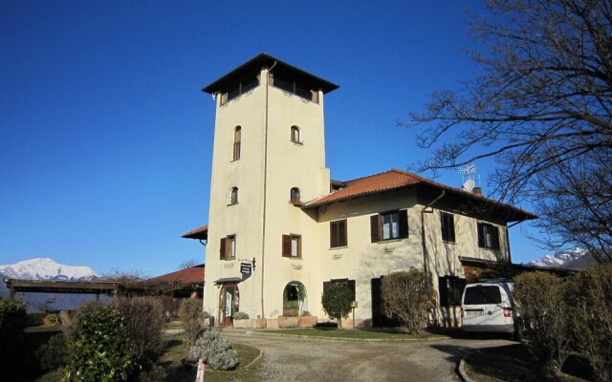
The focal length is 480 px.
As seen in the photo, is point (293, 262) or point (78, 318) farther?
point (293, 262)

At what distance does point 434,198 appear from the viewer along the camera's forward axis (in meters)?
23.0

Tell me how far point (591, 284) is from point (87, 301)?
10.7 meters

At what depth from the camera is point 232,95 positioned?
29125 millimetres

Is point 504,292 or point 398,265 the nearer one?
point 504,292

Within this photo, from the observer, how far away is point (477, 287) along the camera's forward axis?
1611 cm

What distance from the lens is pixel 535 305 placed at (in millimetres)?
8969

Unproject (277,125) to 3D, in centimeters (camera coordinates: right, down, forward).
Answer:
(-156, -363, 2661)

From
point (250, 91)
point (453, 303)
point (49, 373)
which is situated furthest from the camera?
point (250, 91)

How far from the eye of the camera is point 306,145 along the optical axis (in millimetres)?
27906

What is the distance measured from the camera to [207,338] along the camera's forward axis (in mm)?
11938

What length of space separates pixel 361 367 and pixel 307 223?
51.6 feet

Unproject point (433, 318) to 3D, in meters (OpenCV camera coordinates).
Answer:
(5.55, 5.55, 20.84)

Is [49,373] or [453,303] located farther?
[453,303]

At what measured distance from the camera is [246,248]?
25.1 m

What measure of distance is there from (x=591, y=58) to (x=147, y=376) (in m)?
10.2

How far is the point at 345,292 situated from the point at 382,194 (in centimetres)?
579

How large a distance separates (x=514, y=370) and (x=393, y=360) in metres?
3.05

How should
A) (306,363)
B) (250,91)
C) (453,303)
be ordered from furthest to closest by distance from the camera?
(250,91), (453,303), (306,363)

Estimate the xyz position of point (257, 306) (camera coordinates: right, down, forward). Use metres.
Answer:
(-2.38, 5.68, 23.64)

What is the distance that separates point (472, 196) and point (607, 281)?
1445cm

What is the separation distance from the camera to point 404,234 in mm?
22234

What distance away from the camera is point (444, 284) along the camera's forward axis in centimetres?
2202
